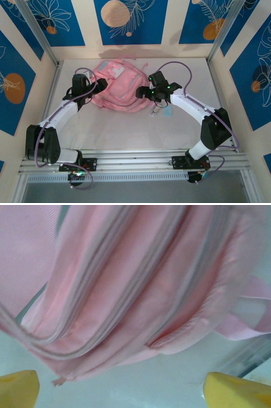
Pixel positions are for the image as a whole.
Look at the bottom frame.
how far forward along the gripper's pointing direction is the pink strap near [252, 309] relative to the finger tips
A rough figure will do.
approx. 9 centimeters
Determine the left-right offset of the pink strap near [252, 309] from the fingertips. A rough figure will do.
right 12 centimeters
